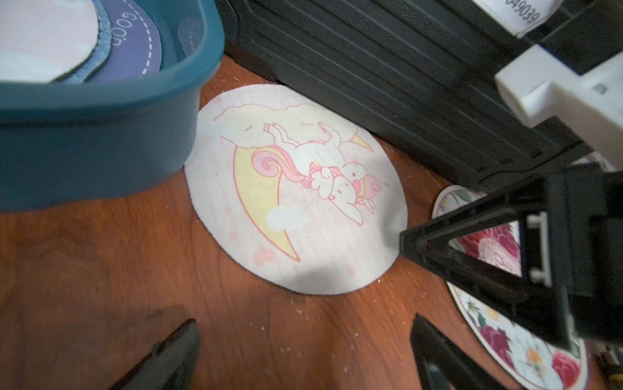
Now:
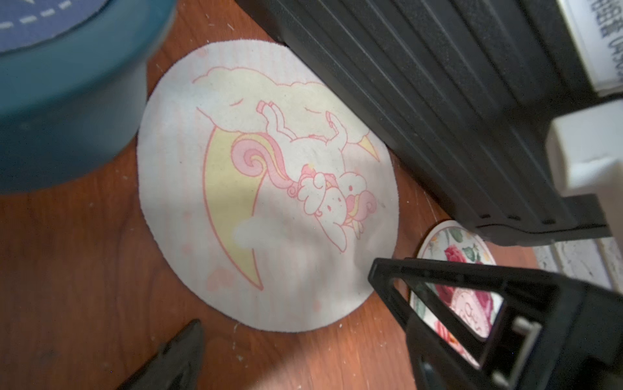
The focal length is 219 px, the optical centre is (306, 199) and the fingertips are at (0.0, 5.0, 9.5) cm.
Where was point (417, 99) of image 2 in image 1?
[388, 87]
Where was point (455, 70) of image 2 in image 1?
[408, 55]
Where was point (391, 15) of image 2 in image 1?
[349, 33]
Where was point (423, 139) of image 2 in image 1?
[403, 117]
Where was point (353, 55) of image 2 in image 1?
[330, 70]
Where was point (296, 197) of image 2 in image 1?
[310, 187]
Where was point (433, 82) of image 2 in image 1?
[395, 70]
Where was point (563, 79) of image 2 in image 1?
[491, 37]
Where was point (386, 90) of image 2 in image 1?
[362, 88]
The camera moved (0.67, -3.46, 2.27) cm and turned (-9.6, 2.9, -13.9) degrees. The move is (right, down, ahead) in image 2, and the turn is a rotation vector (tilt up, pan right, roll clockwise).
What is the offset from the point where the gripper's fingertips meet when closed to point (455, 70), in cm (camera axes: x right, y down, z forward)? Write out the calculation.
Match in image 1: (408, 55)
Lens distortion: small, but non-square pixels can throw off triangulation
Estimated depth ≈ 11.9 cm
Right of the camera ≈ 8.1 cm
Down from the camera ≈ -6.6 cm
Offset = (right, down, depth) - fingertips = (8.1, -6.6, 11.9) - (0.0, 5.0, 9.5) = (8.1, -11.6, 2.4) cm
If I closed now, would that point be between the fingertips? no
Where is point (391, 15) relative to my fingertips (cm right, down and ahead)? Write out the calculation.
Match in image 1: (349, 33)
Lens distortion: small, but non-square pixels can throw off triangulation
Estimated depth ≈ 11.1 cm
Right of the camera ≈ 4.3 cm
Down from the camera ≈ -8.8 cm
Offset = (right, down, depth) - fingertips = (4.3, -8.8, 11.1) - (0.0, 5.0, 9.5) = (4.3, -13.8, 1.6) cm
If I closed now, would that point be between the fingertips? no
